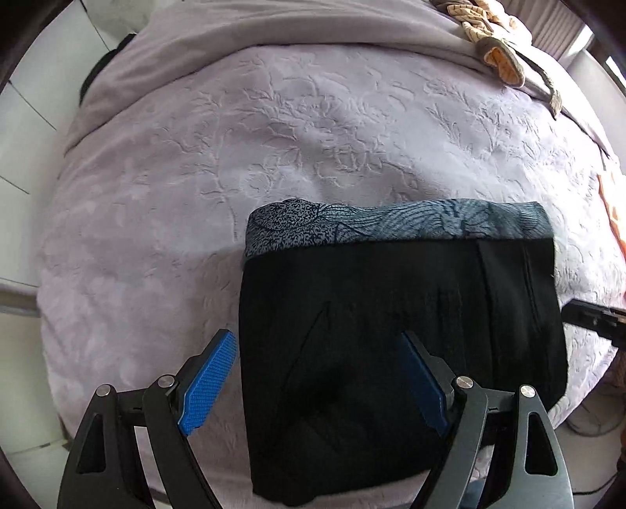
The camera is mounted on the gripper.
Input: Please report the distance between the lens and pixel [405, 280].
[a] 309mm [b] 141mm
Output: [b]
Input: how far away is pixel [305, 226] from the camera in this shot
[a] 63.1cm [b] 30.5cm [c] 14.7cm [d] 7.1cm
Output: [c]
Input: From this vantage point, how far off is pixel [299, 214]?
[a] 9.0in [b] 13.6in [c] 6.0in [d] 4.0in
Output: [c]
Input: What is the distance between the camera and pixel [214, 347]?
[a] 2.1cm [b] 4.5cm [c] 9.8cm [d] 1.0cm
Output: [c]
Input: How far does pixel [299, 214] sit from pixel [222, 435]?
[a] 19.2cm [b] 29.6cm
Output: [a]
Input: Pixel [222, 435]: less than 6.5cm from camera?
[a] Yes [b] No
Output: [b]
